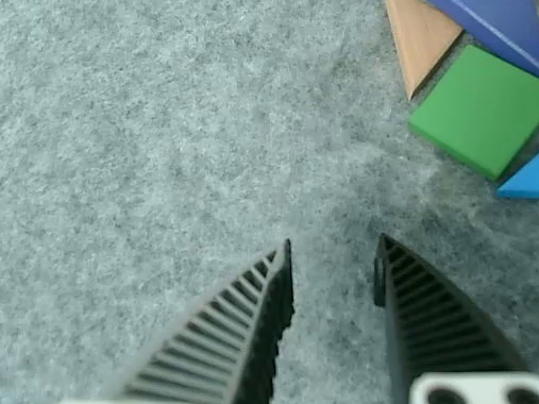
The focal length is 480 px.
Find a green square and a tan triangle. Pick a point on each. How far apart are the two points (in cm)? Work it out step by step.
Green square: pixel (485, 107), depth ~ 14.8 cm
Tan triangle: pixel (423, 32), depth ~ 16.4 cm
Offset in the image plane ~ 3.2 cm
Depth offset = 16.4 - 14.8 = 1.6 cm
Total distance = sqrt(offset in the image plane**2 + depth offset**2) = sqrt(3.2**2 + 1.6**2) = 3.6 cm
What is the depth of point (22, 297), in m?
0.174
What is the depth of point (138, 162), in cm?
17.8
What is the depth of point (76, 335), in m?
0.167
